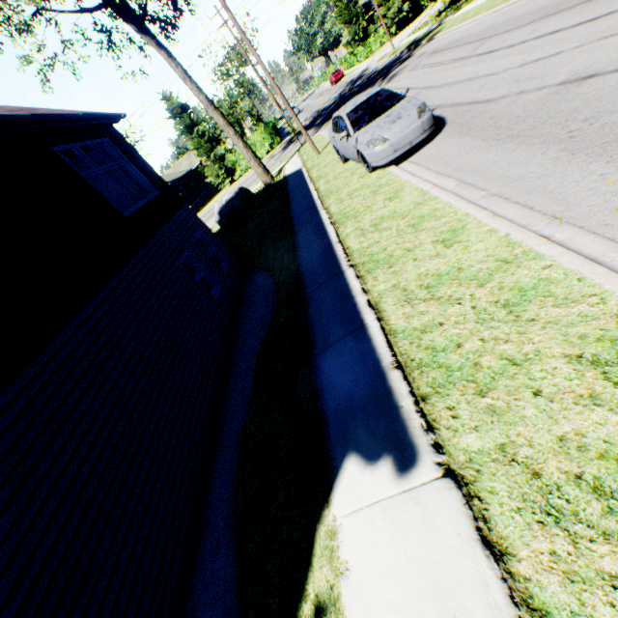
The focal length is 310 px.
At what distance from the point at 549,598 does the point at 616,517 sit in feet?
2.02

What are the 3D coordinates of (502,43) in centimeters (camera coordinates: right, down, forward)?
(632, -865, 1009)

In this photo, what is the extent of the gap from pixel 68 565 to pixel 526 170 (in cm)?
817

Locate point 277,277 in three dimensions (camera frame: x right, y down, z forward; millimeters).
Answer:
(-986, -986, 9711)

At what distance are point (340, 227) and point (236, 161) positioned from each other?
3277 centimetres

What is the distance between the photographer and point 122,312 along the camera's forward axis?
639cm

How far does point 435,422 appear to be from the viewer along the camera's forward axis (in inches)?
113

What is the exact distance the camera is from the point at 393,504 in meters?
2.61

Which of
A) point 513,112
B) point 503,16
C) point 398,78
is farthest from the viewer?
point 398,78

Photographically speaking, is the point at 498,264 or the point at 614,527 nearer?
the point at 614,527

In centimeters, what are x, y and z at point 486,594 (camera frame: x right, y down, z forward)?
(111, 179, 194)

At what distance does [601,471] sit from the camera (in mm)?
2002

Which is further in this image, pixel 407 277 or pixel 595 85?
pixel 595 85

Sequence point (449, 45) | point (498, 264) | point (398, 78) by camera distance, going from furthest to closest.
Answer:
point (398, 78), point (449, 45), point (498, 264)

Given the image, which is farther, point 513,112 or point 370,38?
point 370,38

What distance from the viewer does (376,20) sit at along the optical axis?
136ft

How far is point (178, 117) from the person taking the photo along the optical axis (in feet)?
108

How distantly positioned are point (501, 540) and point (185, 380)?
20.5ft

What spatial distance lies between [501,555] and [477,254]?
3.22 metres

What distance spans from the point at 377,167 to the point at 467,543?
28.1 ft

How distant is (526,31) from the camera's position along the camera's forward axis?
9.47 m

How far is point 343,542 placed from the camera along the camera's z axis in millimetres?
2648

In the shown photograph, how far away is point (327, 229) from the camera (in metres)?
7.91
